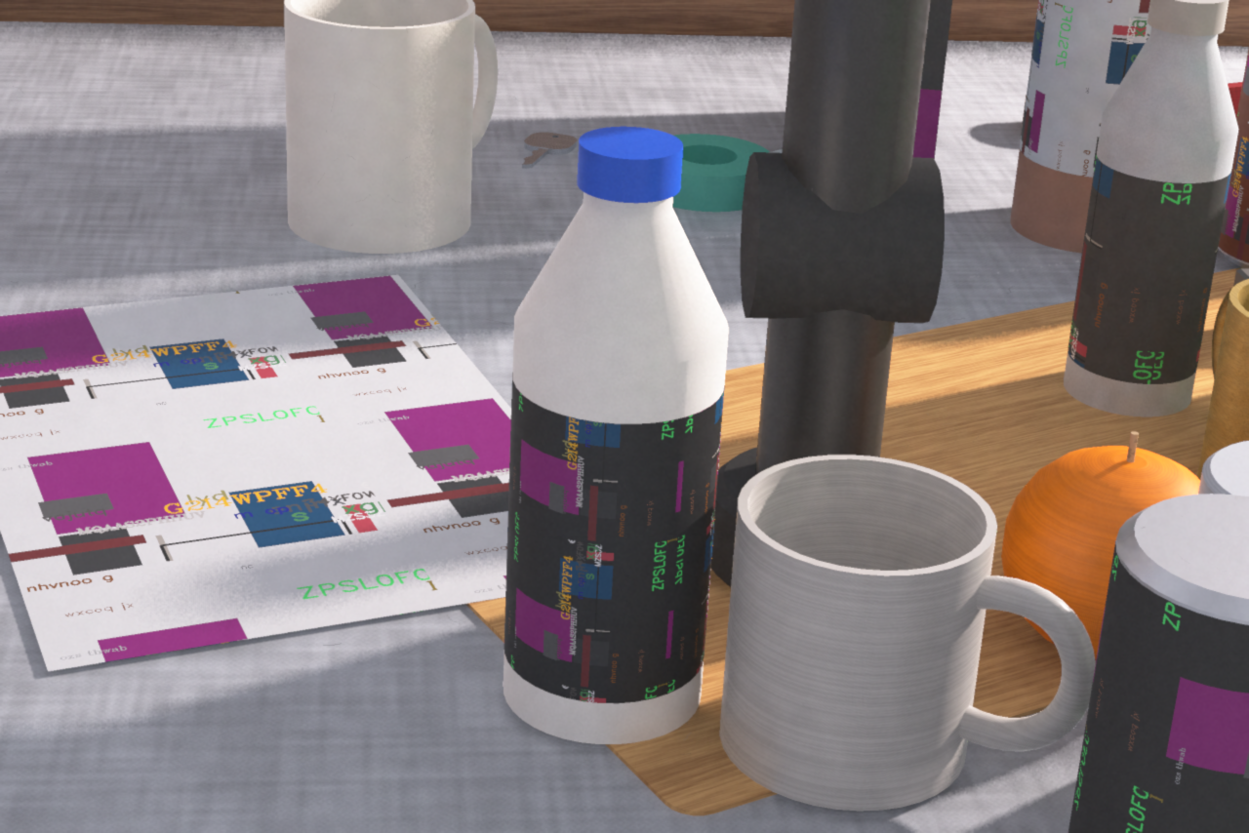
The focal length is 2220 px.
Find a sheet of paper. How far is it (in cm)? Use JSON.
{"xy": [245, 467], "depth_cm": 84.5}
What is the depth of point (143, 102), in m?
1.25
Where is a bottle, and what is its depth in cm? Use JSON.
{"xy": [614, 458], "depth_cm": 64.4}
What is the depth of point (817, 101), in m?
0.70
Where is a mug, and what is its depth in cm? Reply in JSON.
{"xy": [873, 643], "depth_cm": 63.7}
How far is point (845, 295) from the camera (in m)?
0.72
